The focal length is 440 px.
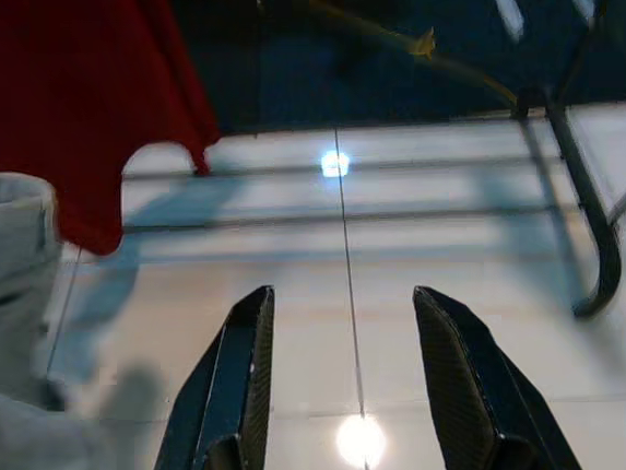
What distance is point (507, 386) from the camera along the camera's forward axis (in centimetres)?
7.4

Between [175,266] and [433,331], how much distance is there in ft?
2.63

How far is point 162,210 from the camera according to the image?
3.010 ft

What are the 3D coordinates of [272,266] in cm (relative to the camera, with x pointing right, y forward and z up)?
(-7.6, 82.3, -5.8)

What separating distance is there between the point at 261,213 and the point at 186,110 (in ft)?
0.98

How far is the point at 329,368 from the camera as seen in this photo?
72.1 cm

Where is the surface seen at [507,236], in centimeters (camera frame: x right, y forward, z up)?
(36.5, 83.4, -0.3)

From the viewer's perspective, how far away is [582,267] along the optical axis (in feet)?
2.61

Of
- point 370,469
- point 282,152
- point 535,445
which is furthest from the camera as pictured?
point 282,152

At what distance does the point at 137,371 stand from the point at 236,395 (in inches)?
29.99

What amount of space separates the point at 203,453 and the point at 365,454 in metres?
0.66

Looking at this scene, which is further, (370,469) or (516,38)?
(516,38)

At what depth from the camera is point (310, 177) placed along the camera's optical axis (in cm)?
93.6

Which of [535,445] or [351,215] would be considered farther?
[351,215]

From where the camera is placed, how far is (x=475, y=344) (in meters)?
0.08

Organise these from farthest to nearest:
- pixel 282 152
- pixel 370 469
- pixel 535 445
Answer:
1. pixel 282 152
2. pixel 370 469
3. pixel 535 445

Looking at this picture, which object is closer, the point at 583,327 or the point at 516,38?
the point at 583,327

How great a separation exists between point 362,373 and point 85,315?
1.681 feet

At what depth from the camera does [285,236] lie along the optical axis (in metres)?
0.86

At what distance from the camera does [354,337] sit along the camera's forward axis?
74.7 cm

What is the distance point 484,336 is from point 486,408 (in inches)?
0.67

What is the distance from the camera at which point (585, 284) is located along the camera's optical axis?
77.8 cm

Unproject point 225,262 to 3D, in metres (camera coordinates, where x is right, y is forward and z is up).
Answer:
(-0.166, 0.836, -0.053)
